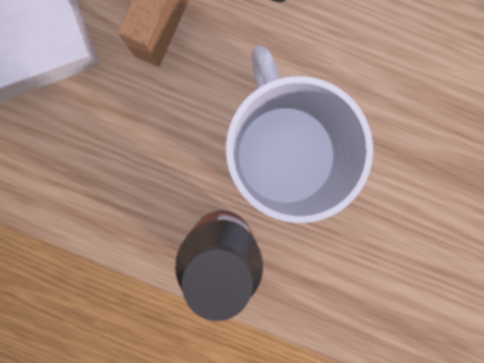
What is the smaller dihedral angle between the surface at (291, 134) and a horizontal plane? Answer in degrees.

Roughly 0 deg

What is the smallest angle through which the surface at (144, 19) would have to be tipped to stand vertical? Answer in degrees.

Roughly 90 deg

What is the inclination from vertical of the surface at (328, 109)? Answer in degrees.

Roughly 5 deg

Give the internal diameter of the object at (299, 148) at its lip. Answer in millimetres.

Roughly 78 mm

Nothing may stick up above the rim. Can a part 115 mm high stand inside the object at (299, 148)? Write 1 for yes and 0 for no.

0

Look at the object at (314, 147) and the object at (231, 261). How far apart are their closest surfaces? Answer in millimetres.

Roughly 12 mm

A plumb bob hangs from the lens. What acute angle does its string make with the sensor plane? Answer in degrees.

Roughly 88 deg

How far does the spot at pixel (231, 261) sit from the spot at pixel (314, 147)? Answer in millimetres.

Roughly 155 mm

